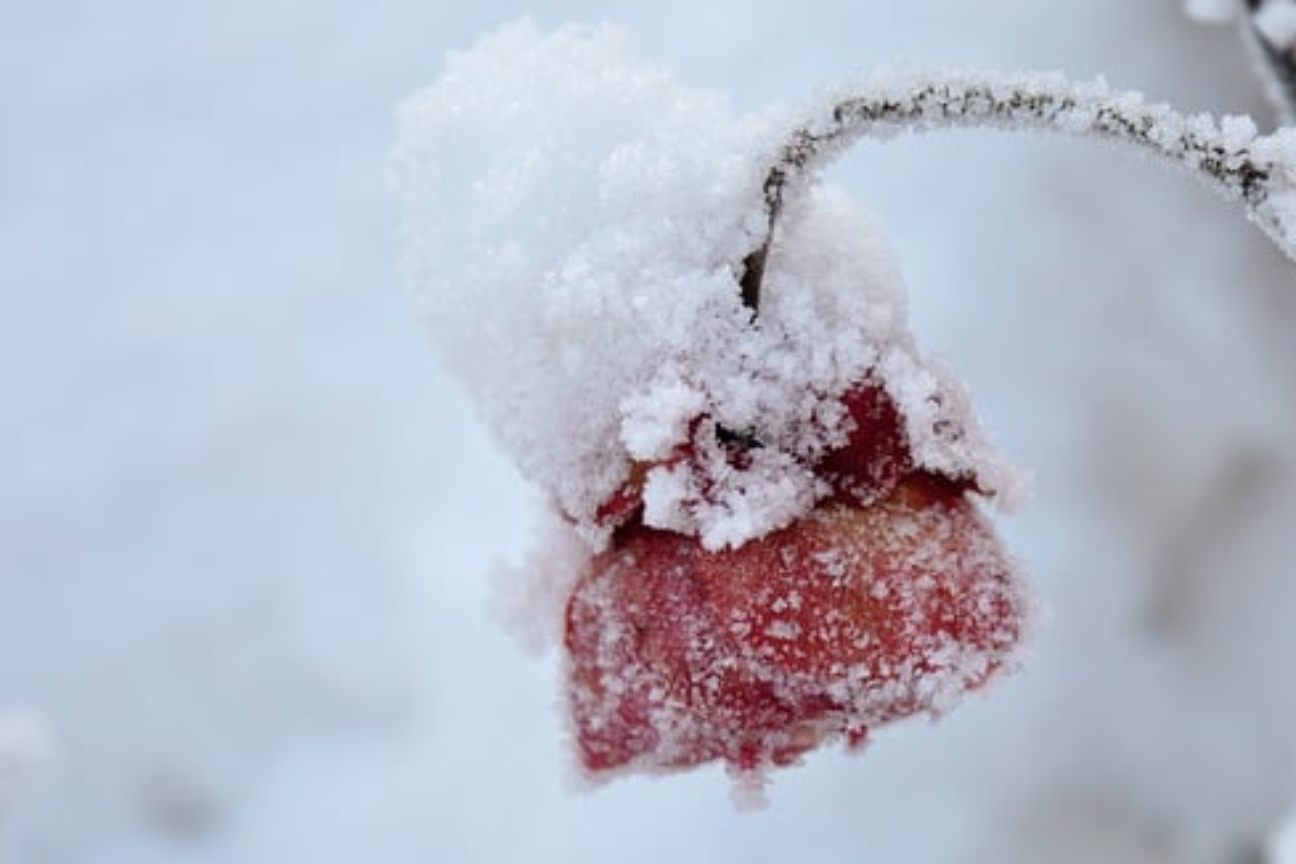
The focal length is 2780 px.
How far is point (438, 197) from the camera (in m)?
0.20
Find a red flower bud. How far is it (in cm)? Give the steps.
Pixel: (788, 629)
Edges: (571, 687), (1011, 571)
Size in pixels = sqrt((1011 - 571)**2 + (687 - 571)**2) = 455 px
True size ~ 3.1 cm
Depth = focal length * true size / size in pixels = 2780 * 3.1 / 455 = 18.9 cm
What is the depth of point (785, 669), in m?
0.19
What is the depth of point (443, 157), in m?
0.20
